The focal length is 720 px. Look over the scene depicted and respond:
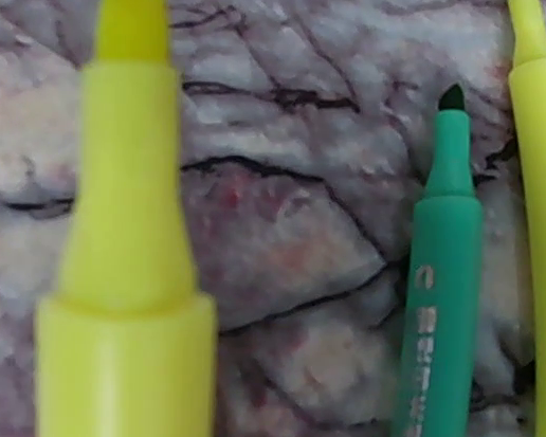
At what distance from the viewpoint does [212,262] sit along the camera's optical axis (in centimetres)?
14.3

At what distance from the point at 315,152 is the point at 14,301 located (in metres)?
0.069

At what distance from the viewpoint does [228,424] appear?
136mm

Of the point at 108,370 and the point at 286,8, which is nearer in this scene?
the point at 108,370

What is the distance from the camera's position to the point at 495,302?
0.487 ft

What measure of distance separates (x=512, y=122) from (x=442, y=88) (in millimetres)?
19

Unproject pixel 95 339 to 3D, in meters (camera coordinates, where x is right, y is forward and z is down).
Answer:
(-0.012, 0.050, 0.009)

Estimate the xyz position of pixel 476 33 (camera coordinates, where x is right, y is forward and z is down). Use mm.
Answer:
(51, 162, -43)

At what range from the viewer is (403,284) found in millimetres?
147

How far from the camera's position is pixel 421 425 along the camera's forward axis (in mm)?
129

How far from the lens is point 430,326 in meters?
0.134

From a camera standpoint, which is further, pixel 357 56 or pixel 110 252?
pixel 357 56

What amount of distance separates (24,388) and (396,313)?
0.076 m

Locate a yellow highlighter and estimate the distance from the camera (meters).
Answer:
(123, 269), 0.053 meters

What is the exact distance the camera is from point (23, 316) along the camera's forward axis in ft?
0.444

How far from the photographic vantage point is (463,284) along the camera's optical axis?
0.135 m

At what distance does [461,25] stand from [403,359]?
0.260 ft
